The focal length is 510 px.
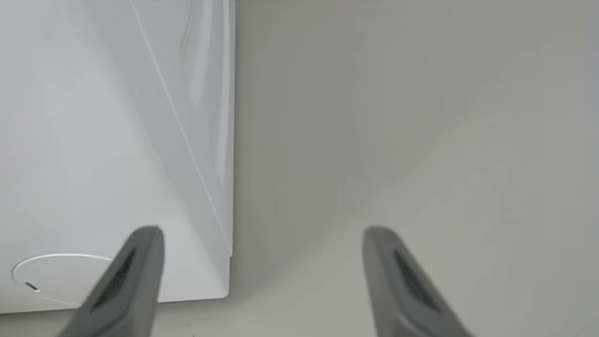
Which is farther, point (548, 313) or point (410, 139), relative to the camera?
point (410, 139)

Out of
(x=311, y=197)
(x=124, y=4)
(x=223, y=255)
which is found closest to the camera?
(x=124, y=4)

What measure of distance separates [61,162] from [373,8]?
0.561 m

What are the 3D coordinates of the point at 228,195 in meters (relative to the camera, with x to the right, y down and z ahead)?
(-0.075, 0.028, 0.526)

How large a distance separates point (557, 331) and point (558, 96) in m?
0.285

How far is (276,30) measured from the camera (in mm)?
741

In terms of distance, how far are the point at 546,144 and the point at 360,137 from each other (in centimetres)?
19.6

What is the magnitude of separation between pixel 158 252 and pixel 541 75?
0.626m

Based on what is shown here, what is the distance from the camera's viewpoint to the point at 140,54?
11.37 inches

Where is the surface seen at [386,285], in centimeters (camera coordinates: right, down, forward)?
(1.7, 2.2, 9.9)

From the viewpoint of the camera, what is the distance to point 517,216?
0.516 m

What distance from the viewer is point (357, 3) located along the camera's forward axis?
0.758m

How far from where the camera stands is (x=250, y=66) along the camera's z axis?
0.702m

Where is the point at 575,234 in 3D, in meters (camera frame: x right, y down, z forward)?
(0.259, 0.063, 0.498)

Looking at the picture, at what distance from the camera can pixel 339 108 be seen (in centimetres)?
63.2

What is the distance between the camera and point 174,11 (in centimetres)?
38.9

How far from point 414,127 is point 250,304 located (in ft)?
0.911

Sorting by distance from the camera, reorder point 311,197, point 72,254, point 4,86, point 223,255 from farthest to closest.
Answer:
point 311,197
point 223,255
point 72,254
point 4,86

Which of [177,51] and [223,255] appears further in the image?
[223,255]

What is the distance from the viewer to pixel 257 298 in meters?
0.485

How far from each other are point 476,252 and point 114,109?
1.219 ft

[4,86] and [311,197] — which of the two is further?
[311,197]

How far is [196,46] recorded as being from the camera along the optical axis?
456 mm
